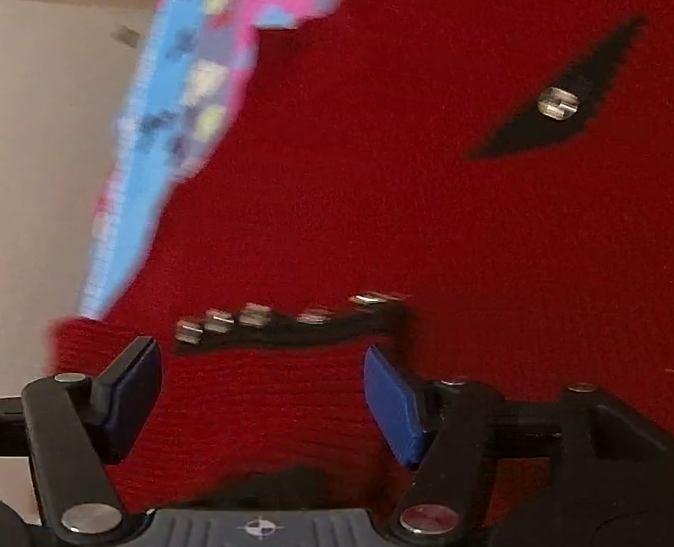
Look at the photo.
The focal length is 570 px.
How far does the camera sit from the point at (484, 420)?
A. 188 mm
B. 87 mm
B.
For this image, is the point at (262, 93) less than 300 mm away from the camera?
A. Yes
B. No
B.
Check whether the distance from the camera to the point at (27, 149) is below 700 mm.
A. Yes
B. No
B.
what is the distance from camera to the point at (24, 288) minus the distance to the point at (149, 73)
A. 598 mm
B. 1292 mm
A.
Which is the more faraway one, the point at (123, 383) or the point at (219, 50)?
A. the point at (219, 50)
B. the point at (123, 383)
A.
